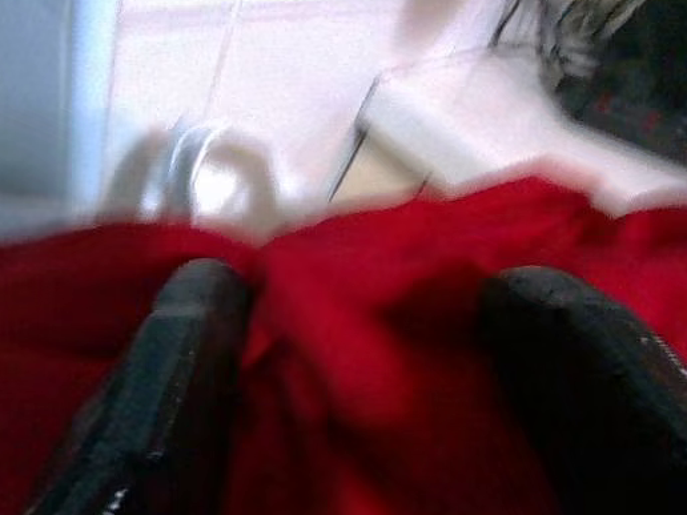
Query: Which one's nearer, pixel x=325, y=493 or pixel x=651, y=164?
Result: pixel x=325, y=493
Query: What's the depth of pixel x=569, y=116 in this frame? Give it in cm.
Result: 47.0
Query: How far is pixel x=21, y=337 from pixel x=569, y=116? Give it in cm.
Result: 47.4
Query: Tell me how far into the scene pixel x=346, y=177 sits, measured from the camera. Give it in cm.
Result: 41.4
